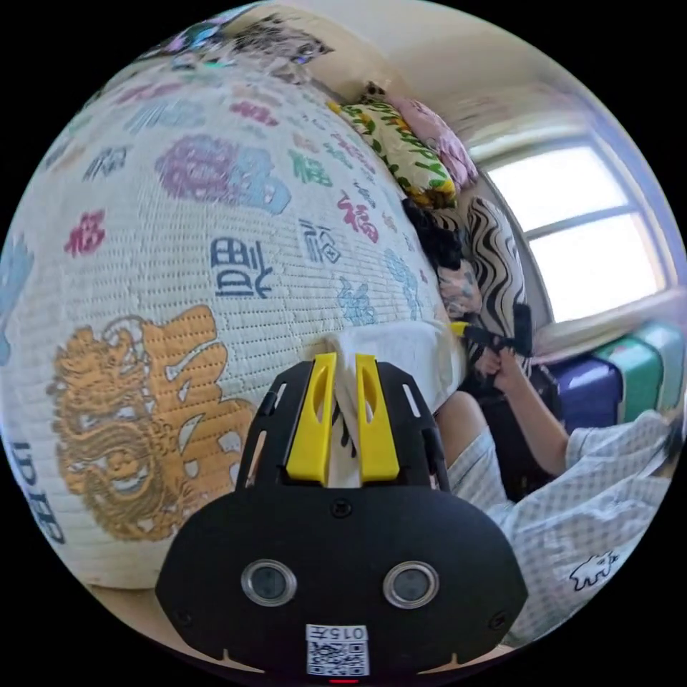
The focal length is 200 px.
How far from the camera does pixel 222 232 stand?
159 mm

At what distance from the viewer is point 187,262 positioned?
13.4 centimetres

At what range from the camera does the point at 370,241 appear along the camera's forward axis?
358 millimetres

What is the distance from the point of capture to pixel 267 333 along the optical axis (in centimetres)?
18.3

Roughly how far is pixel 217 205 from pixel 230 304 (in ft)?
0.395

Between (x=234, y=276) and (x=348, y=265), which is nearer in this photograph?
(x=234, y=276)

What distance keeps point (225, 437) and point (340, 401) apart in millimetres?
124

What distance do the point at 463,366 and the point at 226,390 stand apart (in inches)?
29.93

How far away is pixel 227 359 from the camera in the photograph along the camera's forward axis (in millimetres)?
150

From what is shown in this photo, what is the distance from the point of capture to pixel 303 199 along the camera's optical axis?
253mm

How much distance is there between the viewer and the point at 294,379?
3.90 inches

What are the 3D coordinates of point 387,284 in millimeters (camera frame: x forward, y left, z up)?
(364, -77, 126)

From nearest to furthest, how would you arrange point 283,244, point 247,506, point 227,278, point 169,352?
point 247,506
point 169,352
point 227,278
point 283,244

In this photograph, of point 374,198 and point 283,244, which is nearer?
point 283,244

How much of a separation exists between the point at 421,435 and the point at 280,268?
20.9 cm

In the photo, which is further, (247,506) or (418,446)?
(418,446)

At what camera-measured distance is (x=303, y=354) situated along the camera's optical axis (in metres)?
0.209

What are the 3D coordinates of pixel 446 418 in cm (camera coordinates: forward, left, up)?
(46.3, -25.6, -17.5)

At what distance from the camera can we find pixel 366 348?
23.7 centimetres

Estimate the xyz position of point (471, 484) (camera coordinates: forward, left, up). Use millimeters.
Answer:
(306, -252, -269)

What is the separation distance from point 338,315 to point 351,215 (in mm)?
227

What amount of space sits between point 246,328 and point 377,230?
37.3 cm

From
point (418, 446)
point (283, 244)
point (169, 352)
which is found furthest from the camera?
point (283, 244)
